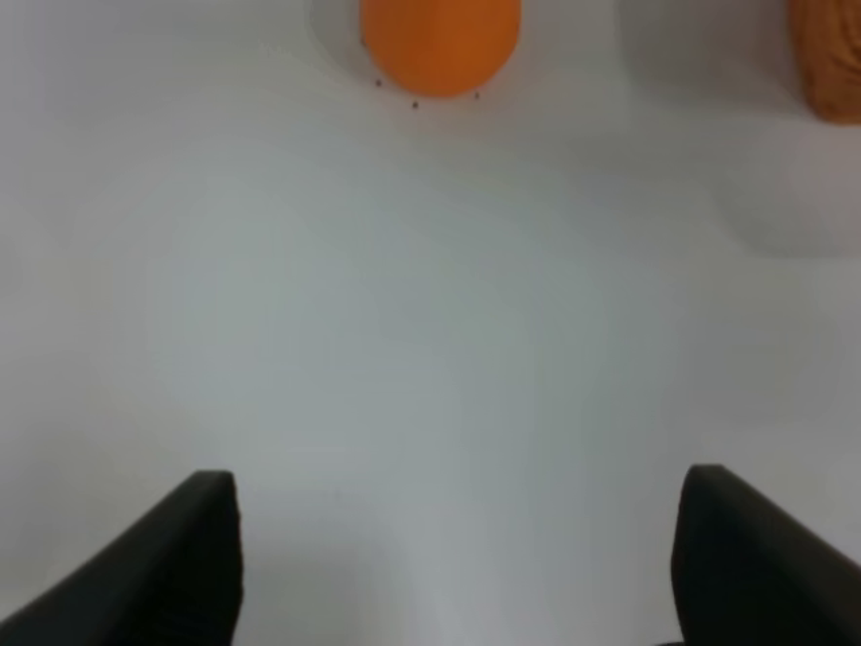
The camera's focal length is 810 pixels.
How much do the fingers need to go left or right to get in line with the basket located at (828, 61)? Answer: right by 17.8 cm
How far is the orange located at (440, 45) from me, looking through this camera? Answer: roughly 39.2 cm
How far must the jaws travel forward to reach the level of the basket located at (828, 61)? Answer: roughly 29.5 cm
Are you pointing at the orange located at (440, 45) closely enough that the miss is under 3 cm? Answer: no
